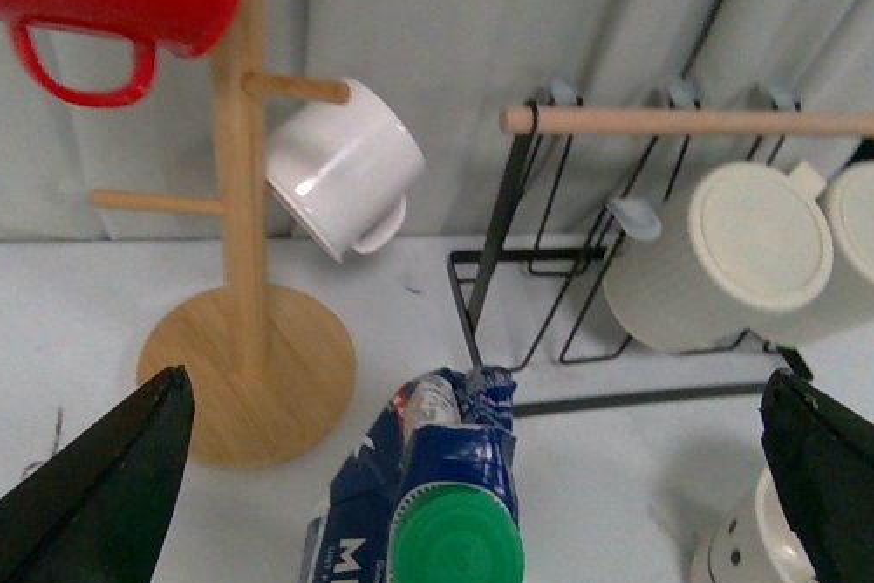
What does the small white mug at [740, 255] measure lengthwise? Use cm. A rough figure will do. 11
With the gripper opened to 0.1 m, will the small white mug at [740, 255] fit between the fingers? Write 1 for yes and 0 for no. 1
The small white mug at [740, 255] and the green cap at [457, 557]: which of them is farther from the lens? small white mug
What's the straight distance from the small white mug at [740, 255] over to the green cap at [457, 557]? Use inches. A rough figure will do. 9
